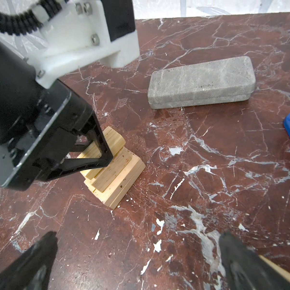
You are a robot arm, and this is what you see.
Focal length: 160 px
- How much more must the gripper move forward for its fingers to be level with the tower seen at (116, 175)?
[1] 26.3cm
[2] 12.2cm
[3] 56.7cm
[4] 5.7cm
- 2
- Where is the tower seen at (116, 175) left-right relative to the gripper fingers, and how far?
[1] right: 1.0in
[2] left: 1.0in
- 2
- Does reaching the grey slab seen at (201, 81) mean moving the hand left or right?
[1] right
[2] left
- 1
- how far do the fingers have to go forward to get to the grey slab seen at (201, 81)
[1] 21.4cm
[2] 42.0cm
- 1
